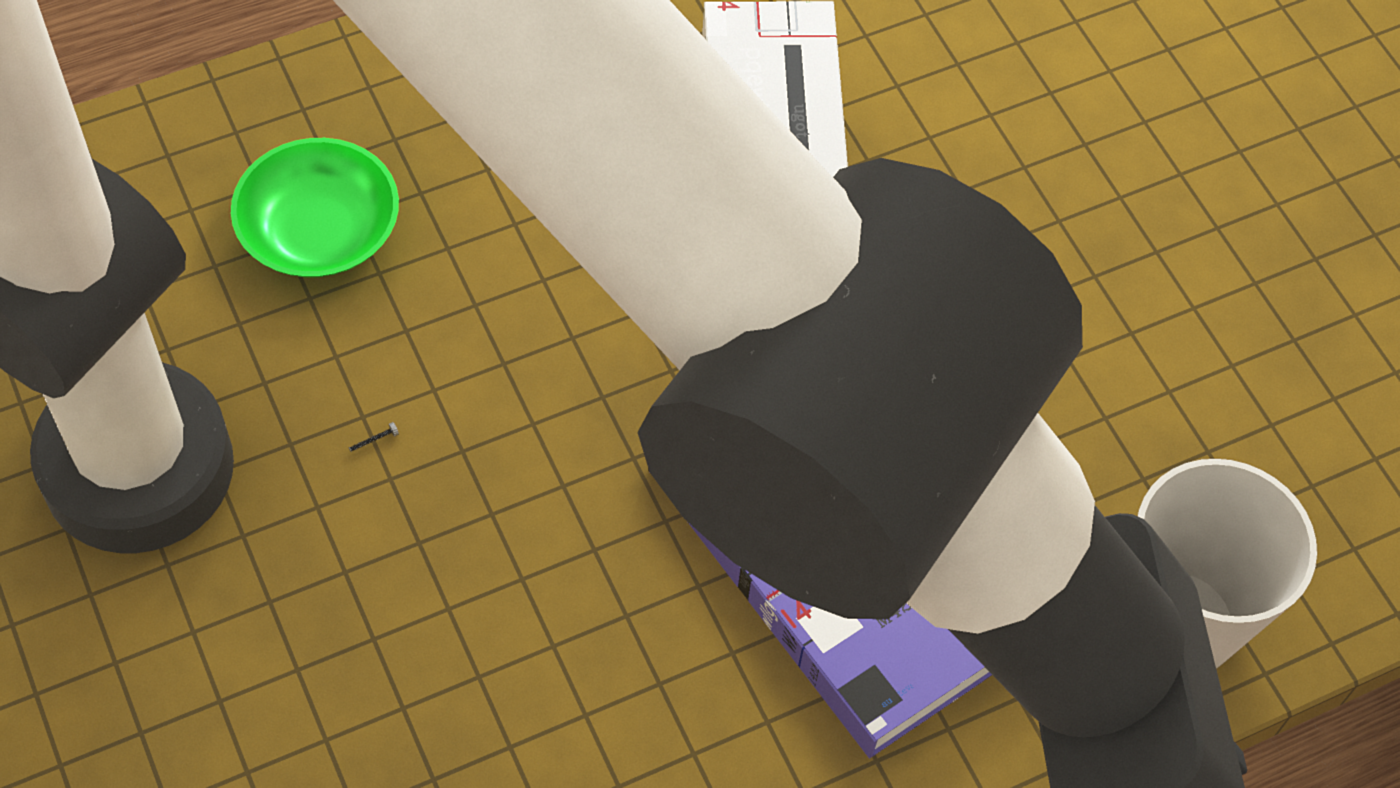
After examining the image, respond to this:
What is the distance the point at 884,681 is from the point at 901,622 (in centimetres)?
3.2

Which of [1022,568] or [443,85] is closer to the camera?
[443,85]

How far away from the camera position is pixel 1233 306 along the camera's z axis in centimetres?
118.7

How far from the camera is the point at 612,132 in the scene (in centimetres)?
47.6

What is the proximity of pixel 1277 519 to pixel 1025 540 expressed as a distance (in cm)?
55.1

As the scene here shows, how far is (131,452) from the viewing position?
1.040 m

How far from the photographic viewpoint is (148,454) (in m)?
1.050

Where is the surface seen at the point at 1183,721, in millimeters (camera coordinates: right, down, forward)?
(128, 87, 581)

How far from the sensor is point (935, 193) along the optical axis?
19.39 inches

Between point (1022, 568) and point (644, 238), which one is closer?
point (644, 238)

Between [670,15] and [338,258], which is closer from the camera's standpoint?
[670,15]

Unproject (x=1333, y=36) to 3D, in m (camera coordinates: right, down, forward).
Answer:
(0.370, -0.209, 1.281)

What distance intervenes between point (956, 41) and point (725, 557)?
0.364 metres

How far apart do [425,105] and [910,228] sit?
2.557 feet

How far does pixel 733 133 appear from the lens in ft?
1.579

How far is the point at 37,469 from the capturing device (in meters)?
1.073

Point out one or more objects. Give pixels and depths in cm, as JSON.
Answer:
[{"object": "bolt", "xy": [377, 436], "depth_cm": 112.2}, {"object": "cup", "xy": [1234, 544], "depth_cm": 106.8}]

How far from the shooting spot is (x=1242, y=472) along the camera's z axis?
3.374 ft
